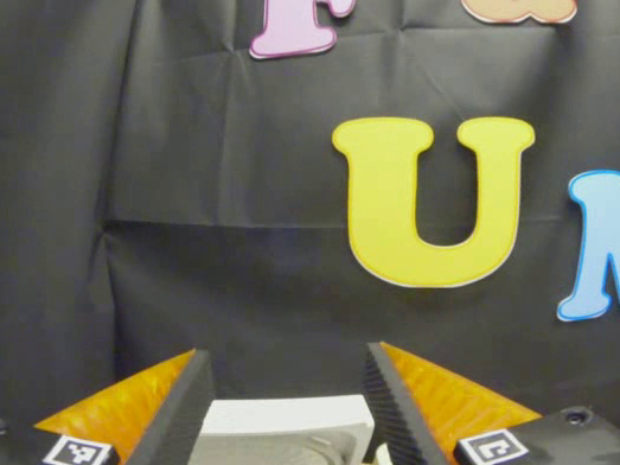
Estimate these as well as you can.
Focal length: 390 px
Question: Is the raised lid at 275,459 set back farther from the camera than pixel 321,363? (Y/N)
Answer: N

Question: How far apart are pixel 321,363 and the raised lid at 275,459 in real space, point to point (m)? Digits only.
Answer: 0.386

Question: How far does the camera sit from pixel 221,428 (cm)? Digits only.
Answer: 27.4

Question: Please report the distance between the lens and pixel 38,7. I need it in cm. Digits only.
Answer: 51.0

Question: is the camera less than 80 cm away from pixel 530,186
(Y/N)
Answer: Y

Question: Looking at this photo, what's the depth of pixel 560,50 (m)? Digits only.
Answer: 0.516

